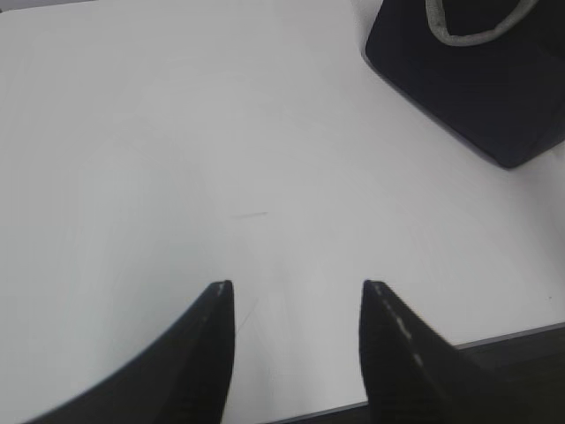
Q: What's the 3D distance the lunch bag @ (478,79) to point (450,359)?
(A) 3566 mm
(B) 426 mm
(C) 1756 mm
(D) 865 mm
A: (B)
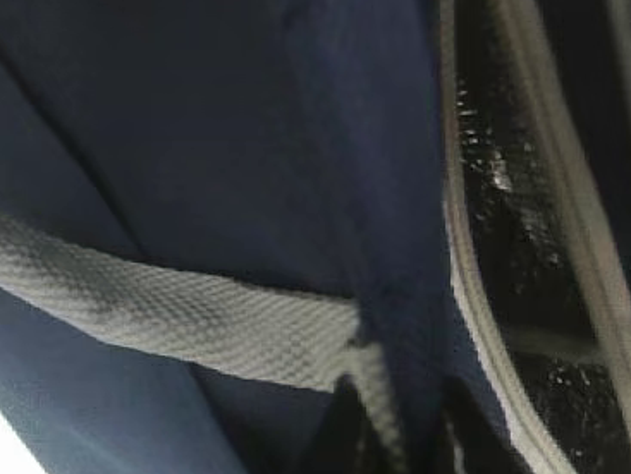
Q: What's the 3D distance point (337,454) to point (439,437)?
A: 14 mm.
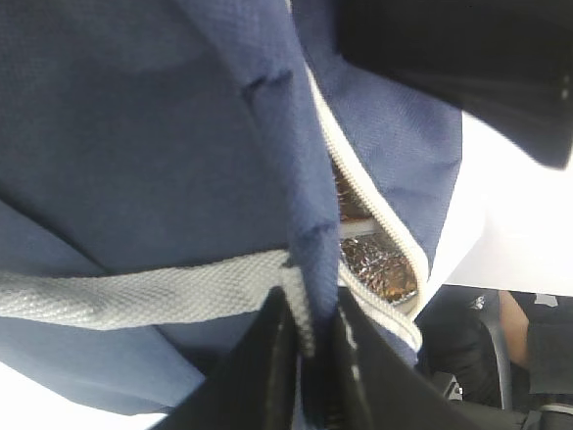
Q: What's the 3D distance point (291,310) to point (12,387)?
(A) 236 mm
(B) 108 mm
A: (A)
